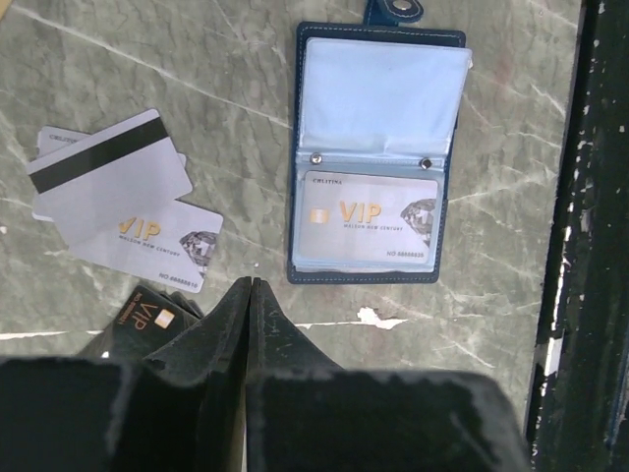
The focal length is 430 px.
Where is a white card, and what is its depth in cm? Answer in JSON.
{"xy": [107, 177], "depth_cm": 25.7}
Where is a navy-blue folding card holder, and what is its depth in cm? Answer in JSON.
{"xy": [411, 145], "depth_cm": 26.1}
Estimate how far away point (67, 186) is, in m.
0.26
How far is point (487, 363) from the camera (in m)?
0.31
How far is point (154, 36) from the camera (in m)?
0.24
